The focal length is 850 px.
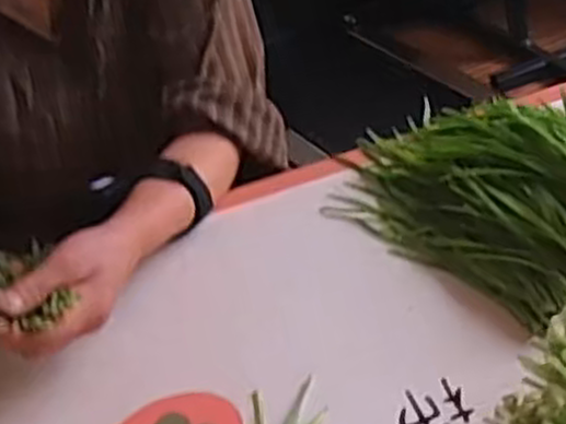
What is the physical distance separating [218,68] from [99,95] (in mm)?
119

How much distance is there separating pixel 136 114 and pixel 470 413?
19.87 inches

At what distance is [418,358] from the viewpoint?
23.19 inches

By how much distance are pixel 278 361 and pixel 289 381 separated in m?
0.029

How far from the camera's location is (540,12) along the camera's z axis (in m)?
2.436

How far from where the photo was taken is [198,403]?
61.7 cm

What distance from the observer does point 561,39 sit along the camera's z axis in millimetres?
2438

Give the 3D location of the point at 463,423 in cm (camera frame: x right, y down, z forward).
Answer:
(11.4, 13.6, 52.8)

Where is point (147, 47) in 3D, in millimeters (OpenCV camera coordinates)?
(-121, -158, 900)

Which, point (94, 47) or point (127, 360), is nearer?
point (127, 360)

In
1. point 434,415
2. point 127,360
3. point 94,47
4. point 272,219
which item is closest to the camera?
point 434,415

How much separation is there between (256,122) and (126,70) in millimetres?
137

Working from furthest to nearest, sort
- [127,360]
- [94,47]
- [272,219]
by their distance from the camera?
[94,47]
[272,219]
[127,360]

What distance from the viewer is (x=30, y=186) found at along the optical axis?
3.055 ft

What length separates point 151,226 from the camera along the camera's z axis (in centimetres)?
71.9

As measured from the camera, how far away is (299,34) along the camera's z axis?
2.657 meters

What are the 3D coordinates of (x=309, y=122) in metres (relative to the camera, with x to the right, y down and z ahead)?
(0.096, -0.273, 2.707)

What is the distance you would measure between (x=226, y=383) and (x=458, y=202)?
0.233 m

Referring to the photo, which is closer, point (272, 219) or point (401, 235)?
point (401, 235)

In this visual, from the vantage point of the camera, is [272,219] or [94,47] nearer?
[272,219]

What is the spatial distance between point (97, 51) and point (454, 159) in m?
0.372

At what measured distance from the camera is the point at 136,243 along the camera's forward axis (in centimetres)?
69.2

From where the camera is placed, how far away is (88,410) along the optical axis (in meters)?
0.636
